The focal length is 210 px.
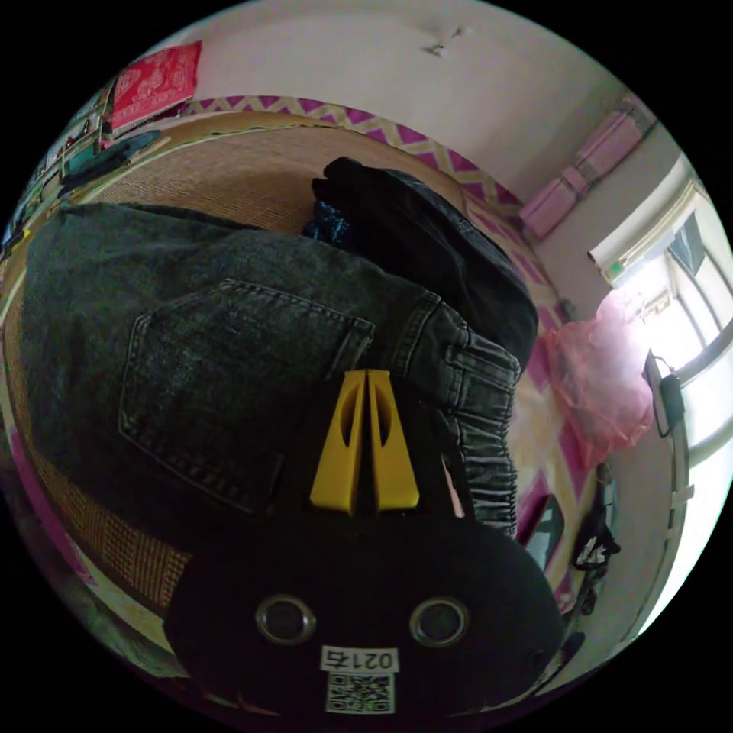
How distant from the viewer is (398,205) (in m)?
0.206

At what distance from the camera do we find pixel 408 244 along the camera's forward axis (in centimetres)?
20.8

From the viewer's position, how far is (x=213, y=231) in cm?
18.1

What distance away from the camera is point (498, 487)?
13.7cm

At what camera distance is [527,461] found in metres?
0.259

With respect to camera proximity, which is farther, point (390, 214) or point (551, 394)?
point (551, 394)

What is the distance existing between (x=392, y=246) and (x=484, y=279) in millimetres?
115

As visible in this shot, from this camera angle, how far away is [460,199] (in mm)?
780

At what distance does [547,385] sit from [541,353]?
0.084 meters

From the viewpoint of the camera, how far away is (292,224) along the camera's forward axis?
0.256m

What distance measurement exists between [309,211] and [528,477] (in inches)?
21.06

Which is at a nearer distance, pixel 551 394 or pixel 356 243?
pixel 356 243

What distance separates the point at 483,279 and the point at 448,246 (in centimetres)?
5.7

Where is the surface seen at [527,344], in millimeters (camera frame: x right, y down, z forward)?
(201, -35, 229)

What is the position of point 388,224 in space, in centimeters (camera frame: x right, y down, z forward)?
(2.1, -16.6, 20.9)

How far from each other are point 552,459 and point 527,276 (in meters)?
0.674

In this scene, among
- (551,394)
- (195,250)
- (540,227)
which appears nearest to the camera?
(195,250)

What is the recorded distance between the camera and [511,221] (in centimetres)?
120.7

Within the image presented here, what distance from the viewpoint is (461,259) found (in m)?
0.219

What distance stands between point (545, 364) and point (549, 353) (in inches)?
1.77

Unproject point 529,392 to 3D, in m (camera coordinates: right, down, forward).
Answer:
(0.287, 0.037, 0.323)

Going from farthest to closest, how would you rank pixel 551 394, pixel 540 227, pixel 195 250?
pixel 540 227, pixel 551 394, pixel 195 250
